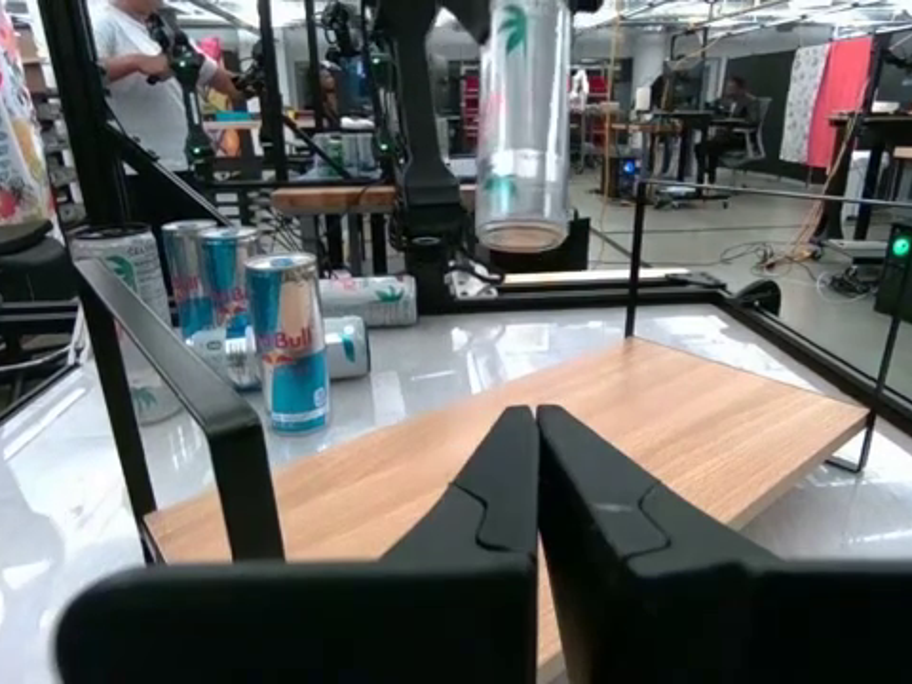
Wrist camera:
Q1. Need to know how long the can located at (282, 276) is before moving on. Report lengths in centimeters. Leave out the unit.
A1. 13

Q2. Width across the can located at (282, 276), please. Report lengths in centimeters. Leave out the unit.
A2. 5

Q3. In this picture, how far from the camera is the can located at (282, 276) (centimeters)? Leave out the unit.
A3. 45

